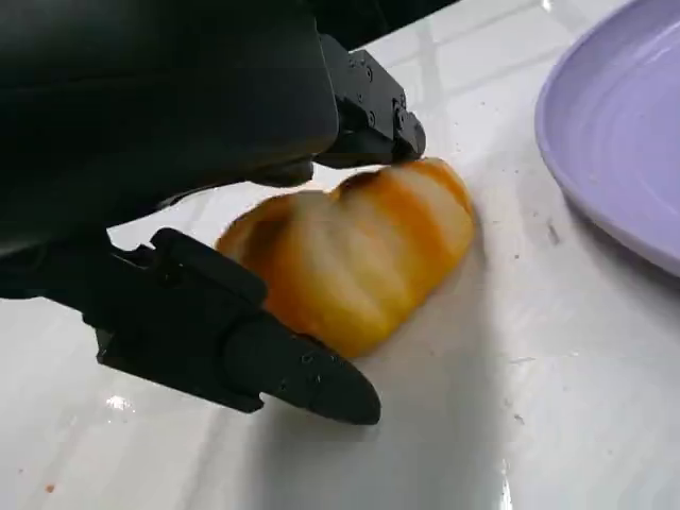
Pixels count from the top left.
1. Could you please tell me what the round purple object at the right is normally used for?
It looks like a plate, which is normally used for serving or holding food.
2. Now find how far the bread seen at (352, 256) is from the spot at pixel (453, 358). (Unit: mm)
46 mm.
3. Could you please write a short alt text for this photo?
A black robotic gripper reaches around a golden-brown piece of bread on a shiny white surface, beside a purple plate.
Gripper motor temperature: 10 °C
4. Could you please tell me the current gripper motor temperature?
The gripper motor temperature is 10 °C.
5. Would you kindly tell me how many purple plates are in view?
One purple plate.
